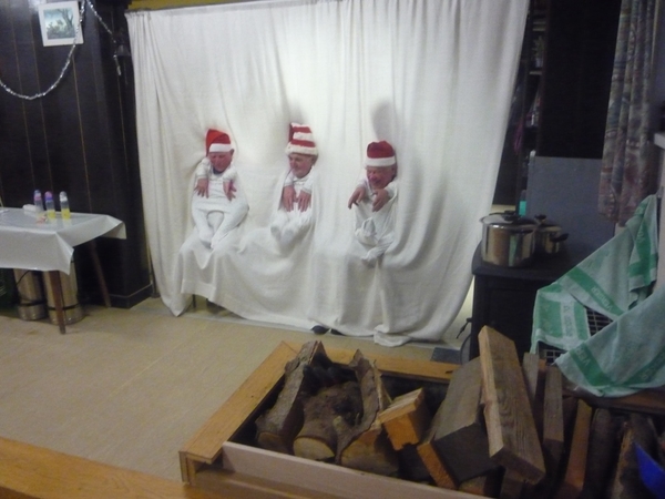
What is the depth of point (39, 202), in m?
4.349
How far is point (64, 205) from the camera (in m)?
4.225
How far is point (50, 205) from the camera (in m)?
4.264
